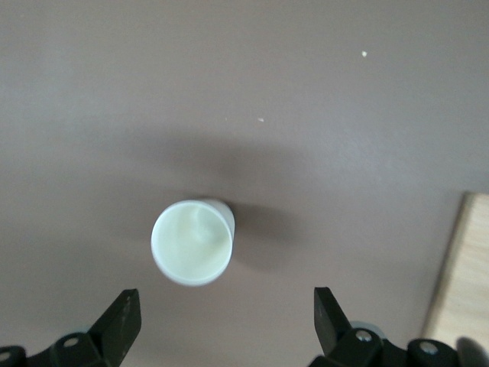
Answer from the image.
How far must the fingertips go to be at the wooden cutting board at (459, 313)? Answer in a sentence.
I estimate 0.278 metres.
Can you confirm the cup lies to the right of the end effector? Write 1 for yes and 0 for no.
0
Depth to the cup, please. Tell me briefly.
Maybe 0.336 metres.
